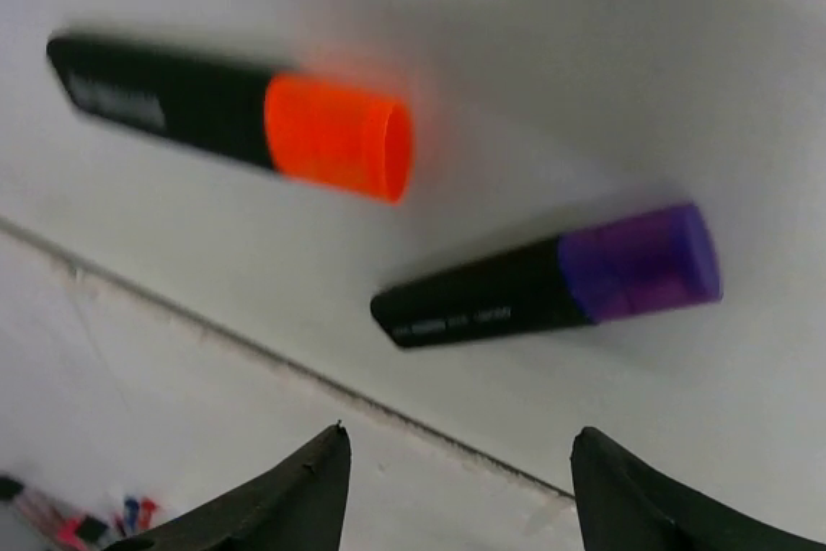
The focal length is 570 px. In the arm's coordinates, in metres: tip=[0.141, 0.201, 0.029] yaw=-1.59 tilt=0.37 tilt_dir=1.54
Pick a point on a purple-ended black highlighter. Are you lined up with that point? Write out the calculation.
Purple-ended black highlighter: pixel (645, 264)
Where the gripper would land: (502, 344)
Gap right in the picture ≈ 0.032 m
Gap up in the picture ≈ 0.042 m
Picture right, in the arm's axes = (cos(yaw), sin(yaw)) = (cos(-1.59), sin(-1.59)) = (-0.019, -1.000)
Picture up, in the arm's axes = (-sin(yaw), cos(yaw)) = (1.000, -0.019)
Move = gap right × picture right + gap up × picture up = 0.032 × (-0.019, -1.000) + 0.042 × (1.000, -0.019) = (0.041, -0.033) m
New position = tip + move = (0.141, 0.201) + (0.041, -0.033) = (0.182, 0.168) m
Length of the move = √(0.041² + (-0.033)²) = 0.053 m
Lined up (within 0.02 m)? 0.053 ≥ 0.02, so no
